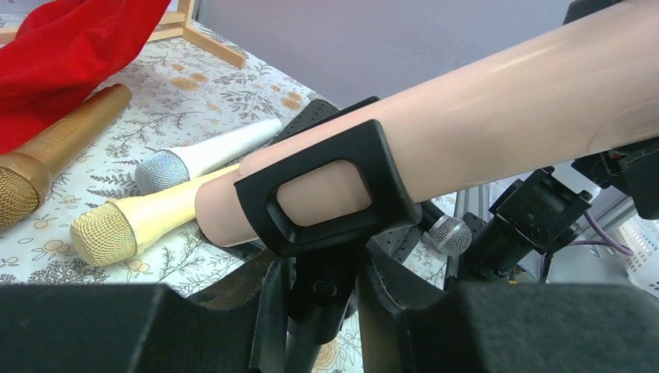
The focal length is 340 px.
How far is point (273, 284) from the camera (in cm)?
8.4
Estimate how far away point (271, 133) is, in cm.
47.1
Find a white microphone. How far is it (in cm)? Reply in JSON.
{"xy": [179, 163], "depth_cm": 31.6}
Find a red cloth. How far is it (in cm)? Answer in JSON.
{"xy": [81, 38], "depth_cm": 33.1}
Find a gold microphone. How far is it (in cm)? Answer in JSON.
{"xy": [37, 161], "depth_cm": 26.1}
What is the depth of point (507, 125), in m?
0.08
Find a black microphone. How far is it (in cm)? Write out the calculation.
Location: (449, 232)
Opposite edges: (433, 243), (450, 216)
Apparent size = √((450 - 433)² + (243 - 216)²) = 32 px
Real size ≈ 4.3 cm
Depth = focal length · real size / apparent size = 340 · 4.3 / 32 = 45.7 cm
